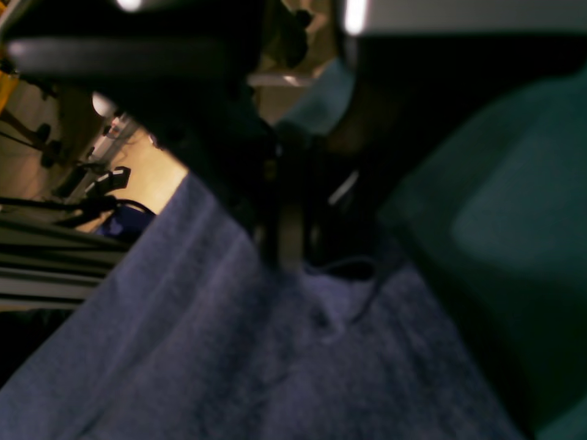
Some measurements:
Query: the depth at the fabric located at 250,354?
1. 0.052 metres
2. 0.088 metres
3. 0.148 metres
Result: 3
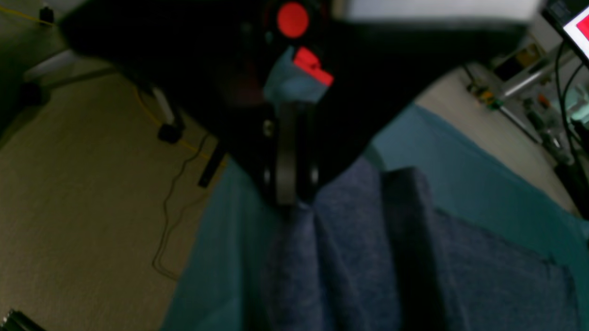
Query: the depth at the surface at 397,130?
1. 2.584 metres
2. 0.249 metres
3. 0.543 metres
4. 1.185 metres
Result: 2
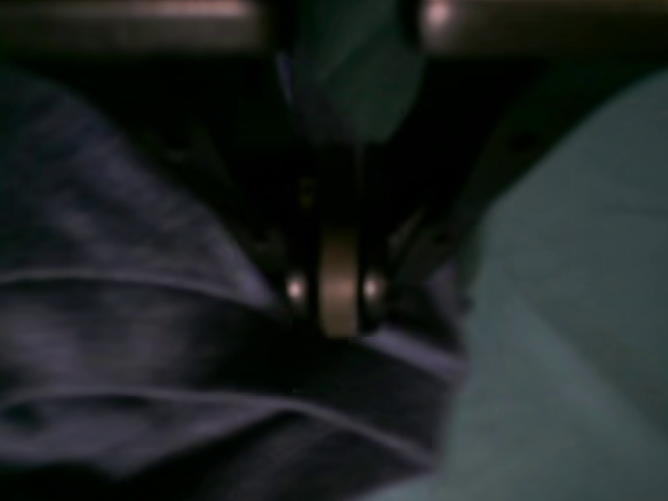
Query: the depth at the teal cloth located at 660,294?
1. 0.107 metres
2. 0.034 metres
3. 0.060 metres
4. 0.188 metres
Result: 4
